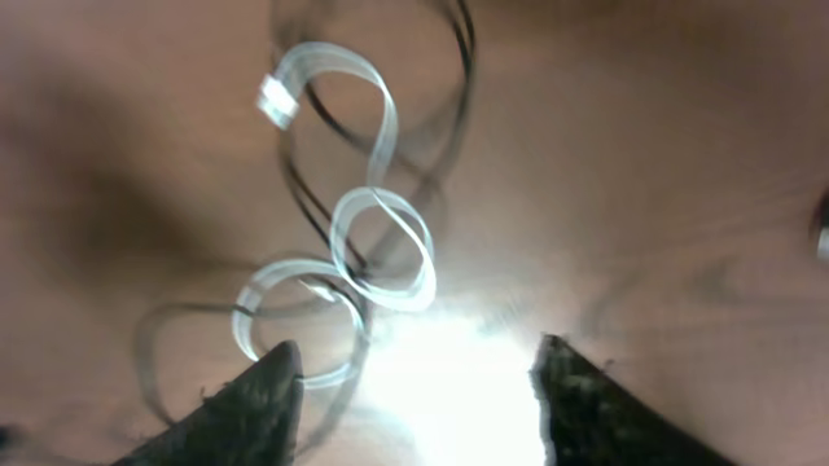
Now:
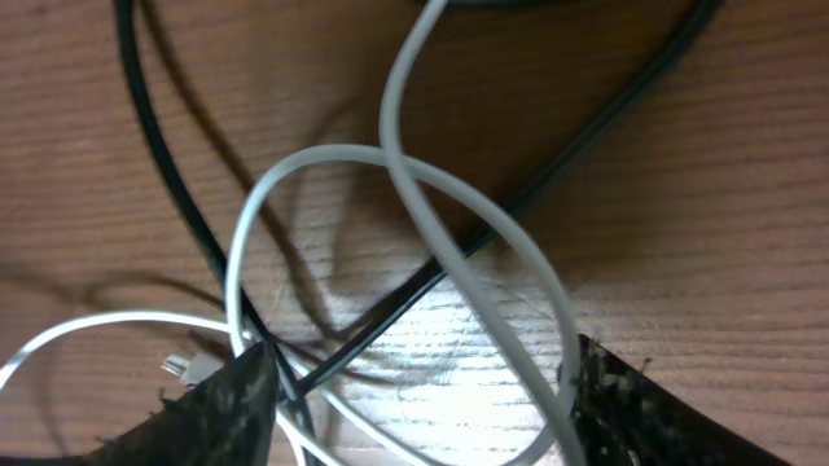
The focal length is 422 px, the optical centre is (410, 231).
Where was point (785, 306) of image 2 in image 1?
[510, 235]
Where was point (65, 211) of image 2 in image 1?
[263, 246]
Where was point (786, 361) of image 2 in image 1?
[517, 253]
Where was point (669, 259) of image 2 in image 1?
[471, 226]
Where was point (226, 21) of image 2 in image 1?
[319, 174]
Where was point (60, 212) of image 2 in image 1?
[261, 247]
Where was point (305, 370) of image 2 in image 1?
[358, 290]
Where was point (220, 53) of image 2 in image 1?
[318, 184]
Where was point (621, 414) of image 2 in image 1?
on the gripper
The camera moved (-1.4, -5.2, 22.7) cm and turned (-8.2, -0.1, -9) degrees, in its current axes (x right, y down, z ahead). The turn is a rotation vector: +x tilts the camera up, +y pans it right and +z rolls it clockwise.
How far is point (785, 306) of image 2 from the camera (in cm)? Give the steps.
Same point in image 1: (510, 235)
Lens distortion: small
Corrected for the turn = (510, 235) rotated by (8.2, 0.1, 9) degrees = (514, 190)
Shift in x = 514 - 785 = -271 px
Pixels from centre = 514 - 410 = 104 px
Depth = (focal length * move right - pixels from centre * move ahead) / shift = (422 * (-1.4) - 104 * 22.7) / (-271) = (-590.8 - 2360.8) / (-271) = -2951.6 / (-271) = 10.9 cm
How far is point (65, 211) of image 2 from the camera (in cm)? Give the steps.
Same point in image 1: (263, 246)
Lens distortion: small
Corrected for the turn = (263, 246) rotated by (8.2, 0.1, 9) degrees = (267, 162)
Shift in x = 267 - 65 = 202 px
Pixels from centre = 267 - 410 = -143 px
Depth = (focal length * move right - pixels from centre * move ahead) / shift = (422 * (-1.4) - (-143) * 22.7) / 202 = (-590.8 - (-3246.1)) / 202 = 2655.3 / 202 = 13.1 cm
